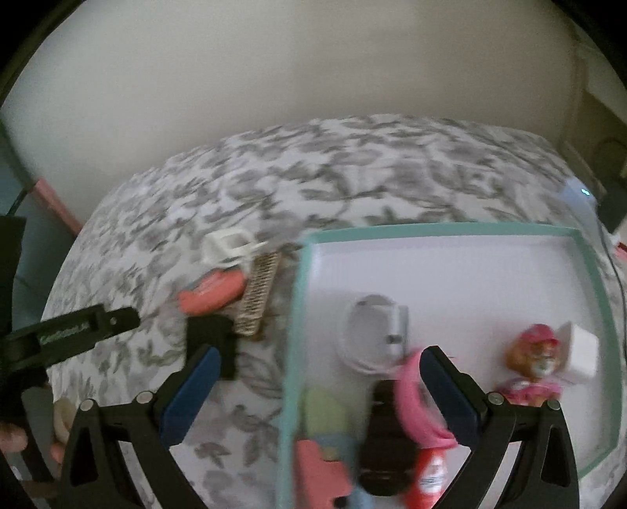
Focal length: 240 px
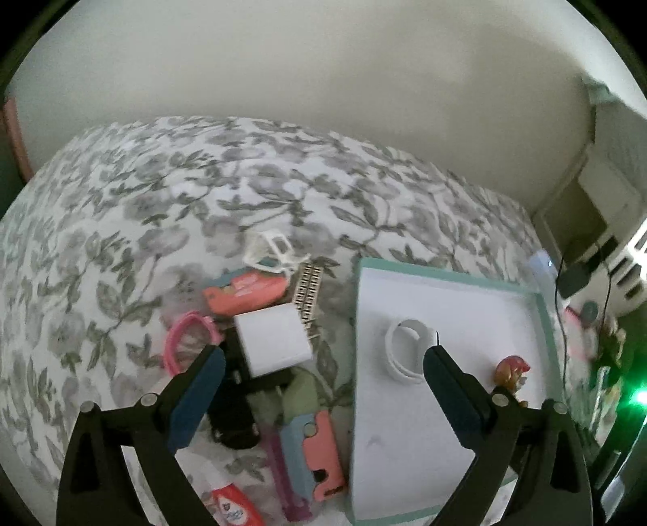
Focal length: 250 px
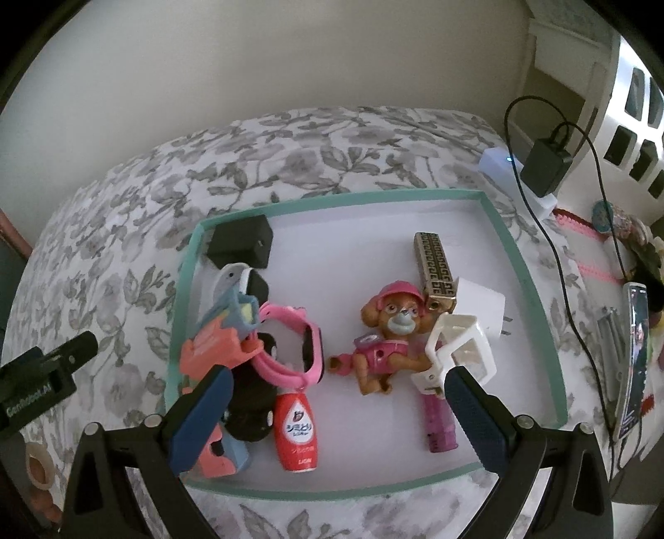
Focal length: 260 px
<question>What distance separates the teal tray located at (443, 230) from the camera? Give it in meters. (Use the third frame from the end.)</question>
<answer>0.178 m</answer>
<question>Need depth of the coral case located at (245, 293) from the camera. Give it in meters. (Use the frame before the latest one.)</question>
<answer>0.200 m</answer>
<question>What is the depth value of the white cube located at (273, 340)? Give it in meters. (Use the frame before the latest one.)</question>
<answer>0.151 m</answer>
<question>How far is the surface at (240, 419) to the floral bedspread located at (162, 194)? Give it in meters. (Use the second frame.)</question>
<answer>0.276 m</answer>
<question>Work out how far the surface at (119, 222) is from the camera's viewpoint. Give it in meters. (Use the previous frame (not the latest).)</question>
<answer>0.233 m</answer>
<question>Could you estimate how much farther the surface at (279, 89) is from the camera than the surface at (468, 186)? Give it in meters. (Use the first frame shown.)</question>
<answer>0.147 m</answer>
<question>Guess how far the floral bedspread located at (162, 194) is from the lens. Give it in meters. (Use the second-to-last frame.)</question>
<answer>0.257 m</answer>
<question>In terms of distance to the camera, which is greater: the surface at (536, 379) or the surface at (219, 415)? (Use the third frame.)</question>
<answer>The surface at (536, 379)</answer>
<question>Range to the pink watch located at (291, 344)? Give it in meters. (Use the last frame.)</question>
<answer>0.186 m</answer>
